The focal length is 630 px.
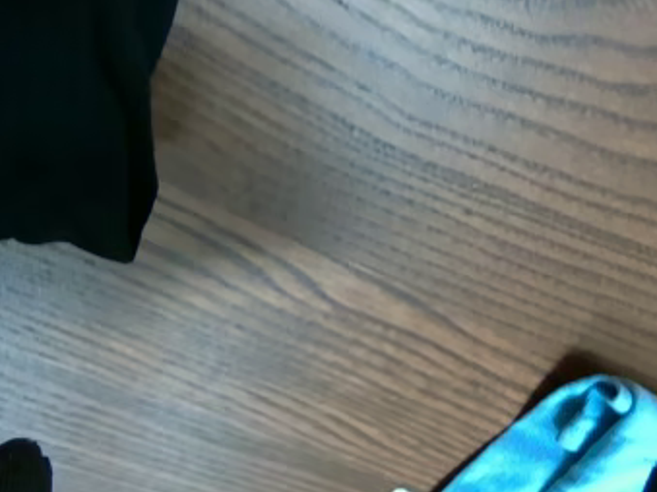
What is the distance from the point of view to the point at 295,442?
230mm

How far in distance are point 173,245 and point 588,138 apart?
0.137m

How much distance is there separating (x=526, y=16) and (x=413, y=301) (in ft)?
0.318

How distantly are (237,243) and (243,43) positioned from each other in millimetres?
59

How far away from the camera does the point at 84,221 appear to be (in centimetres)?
13.2

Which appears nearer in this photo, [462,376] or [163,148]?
[163,148]

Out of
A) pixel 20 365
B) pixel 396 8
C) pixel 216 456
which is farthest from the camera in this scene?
pixel 216 456

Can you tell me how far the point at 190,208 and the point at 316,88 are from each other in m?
0.051

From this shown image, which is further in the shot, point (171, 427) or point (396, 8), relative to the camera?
point (171, 427)

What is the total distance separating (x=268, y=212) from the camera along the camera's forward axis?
0.194 meters

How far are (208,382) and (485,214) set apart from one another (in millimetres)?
109

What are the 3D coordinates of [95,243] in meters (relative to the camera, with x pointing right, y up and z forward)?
(-0.050, 0.001, 0.138)

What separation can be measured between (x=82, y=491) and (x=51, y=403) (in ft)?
0.124

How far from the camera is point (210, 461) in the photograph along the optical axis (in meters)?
0.226

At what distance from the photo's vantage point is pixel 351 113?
18.7 centimetres

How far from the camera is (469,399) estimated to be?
0.238m

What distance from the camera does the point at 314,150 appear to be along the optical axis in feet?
0.620

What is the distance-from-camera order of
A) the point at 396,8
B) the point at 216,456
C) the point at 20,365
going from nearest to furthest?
the point at 396,8
the point at 20,365
the point at 216,456

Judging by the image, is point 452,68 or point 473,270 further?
point 473,270

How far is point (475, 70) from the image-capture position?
7.42 inches

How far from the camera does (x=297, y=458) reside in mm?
233

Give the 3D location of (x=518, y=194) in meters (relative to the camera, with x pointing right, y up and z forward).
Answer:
(0.063, 0.017, 0.207)

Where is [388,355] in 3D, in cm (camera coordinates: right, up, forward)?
(2.1, -3.9, 22.3)
